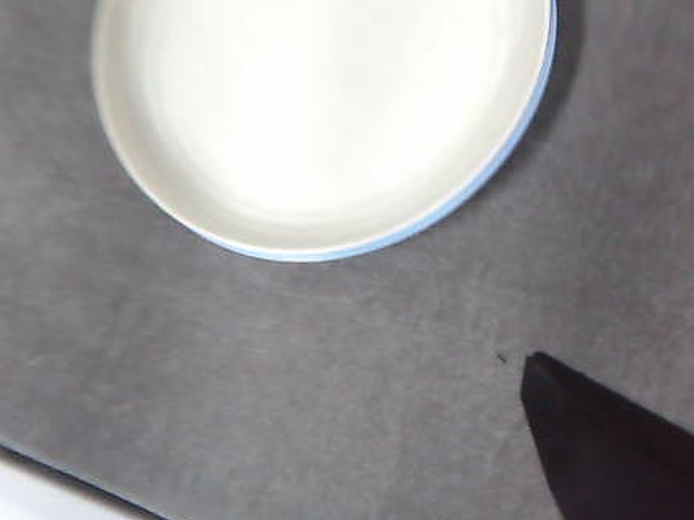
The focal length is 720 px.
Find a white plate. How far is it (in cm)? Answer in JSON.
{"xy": [322, 31], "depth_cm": 34.2}
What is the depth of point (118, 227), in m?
0.365
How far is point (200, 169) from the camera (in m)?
0.340
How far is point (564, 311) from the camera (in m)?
0.280
